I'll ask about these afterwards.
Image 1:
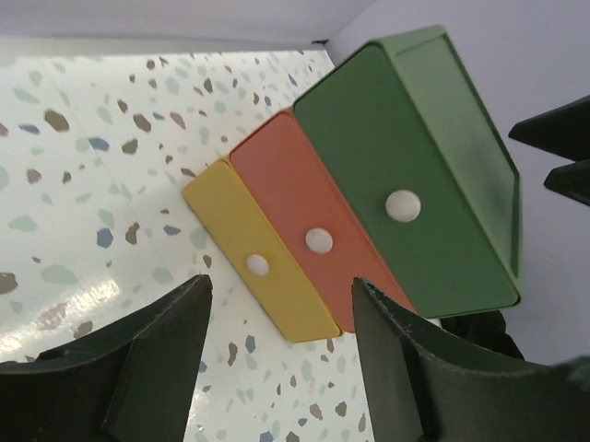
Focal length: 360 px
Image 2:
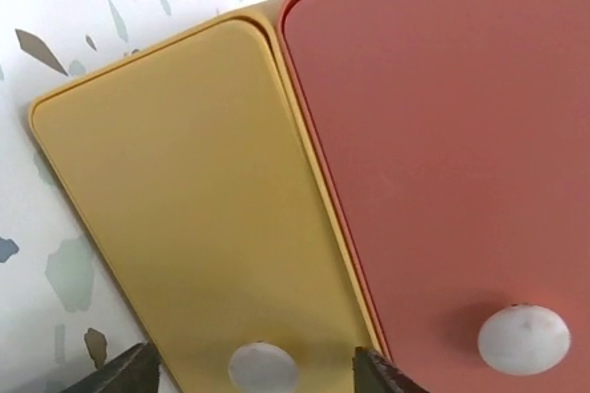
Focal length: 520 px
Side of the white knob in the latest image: right.
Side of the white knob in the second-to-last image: right.
